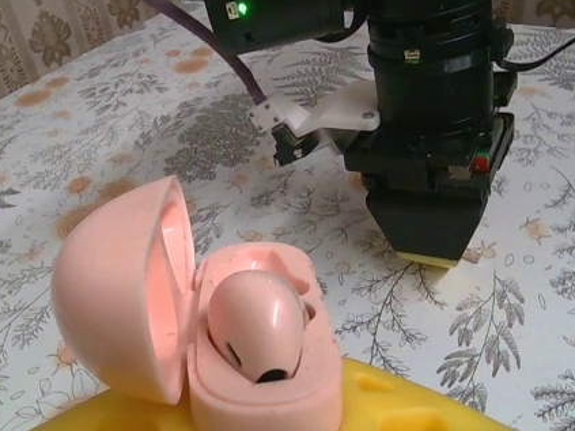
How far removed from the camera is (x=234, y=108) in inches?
20.13

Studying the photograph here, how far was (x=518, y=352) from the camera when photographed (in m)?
0.277

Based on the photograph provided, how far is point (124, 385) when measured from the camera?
0.063m

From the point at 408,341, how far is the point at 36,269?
0.805 ft

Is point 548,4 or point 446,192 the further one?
point 548,4

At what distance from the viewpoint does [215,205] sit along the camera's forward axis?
39.2 centimetres

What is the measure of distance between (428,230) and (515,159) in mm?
166

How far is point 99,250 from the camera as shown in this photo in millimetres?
65

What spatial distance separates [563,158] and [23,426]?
395 millimetres

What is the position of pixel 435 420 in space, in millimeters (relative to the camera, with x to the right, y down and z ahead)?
(19, 27, 71)

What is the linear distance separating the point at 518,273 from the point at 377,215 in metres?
0.097

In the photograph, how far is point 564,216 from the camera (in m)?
0.353

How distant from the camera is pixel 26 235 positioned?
1.254 ft

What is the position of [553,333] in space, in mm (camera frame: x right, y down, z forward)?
(138, 61, 284)

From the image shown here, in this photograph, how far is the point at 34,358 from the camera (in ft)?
0.965

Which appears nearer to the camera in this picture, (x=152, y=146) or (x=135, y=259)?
(x=135, y=259)

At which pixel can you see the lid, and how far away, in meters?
(124,295), 0.059 meters

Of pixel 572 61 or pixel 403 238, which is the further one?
pixel 572 61
